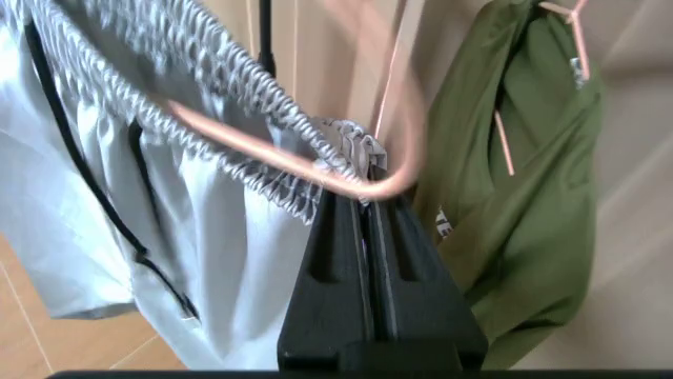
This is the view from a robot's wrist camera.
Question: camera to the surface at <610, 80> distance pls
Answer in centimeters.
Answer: ~44.2 cm

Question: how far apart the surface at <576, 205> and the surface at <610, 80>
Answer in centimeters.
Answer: ~28.6 cm

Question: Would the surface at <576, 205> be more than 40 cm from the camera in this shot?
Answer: no

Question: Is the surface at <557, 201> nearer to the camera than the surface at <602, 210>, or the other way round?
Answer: the surface at <557, 201>

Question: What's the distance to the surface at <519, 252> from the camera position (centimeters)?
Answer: ~30.8 cm

